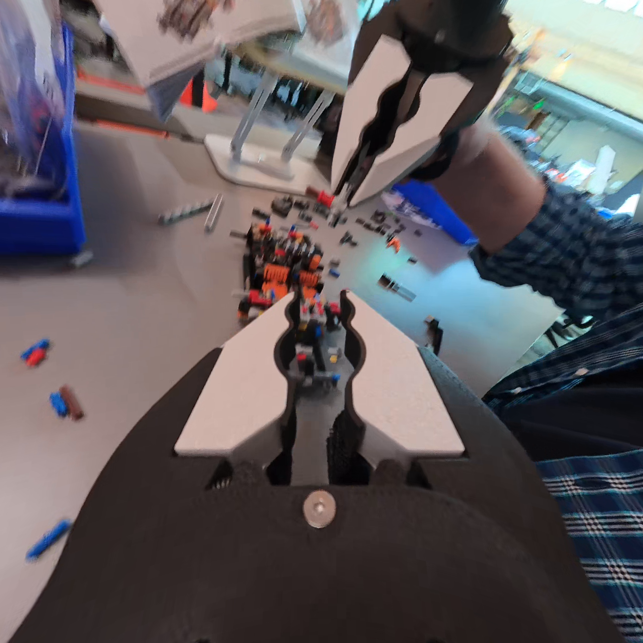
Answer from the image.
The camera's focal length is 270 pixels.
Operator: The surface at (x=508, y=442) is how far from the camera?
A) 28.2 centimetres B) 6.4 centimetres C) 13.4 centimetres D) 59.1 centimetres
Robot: B
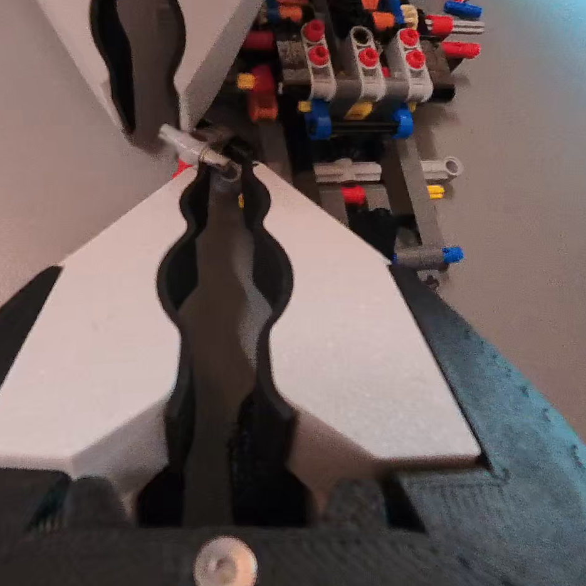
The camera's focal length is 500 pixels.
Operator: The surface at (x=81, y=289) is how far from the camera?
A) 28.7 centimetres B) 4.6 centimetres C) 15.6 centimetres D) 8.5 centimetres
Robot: D
